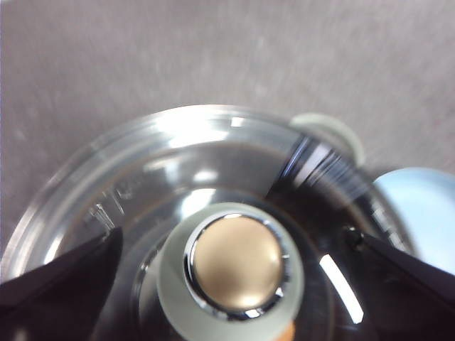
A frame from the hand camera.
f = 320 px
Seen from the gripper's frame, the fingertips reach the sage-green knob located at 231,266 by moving 0.0 inches left, 0.6 inches down and 0.0 inches forward.
